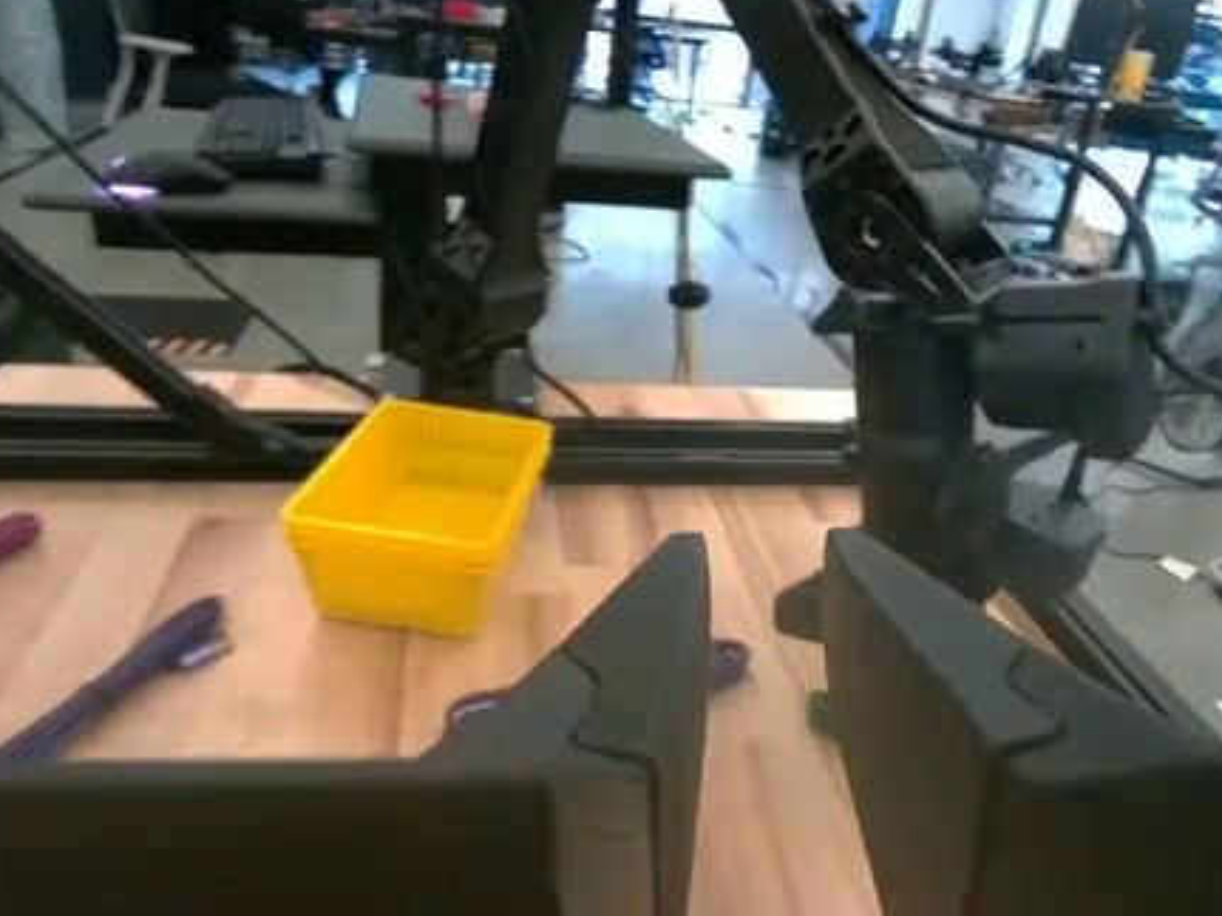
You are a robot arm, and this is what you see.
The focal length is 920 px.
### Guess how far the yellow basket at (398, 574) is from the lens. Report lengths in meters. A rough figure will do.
0.48 m

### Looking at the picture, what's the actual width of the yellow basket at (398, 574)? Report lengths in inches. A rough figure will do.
5 in

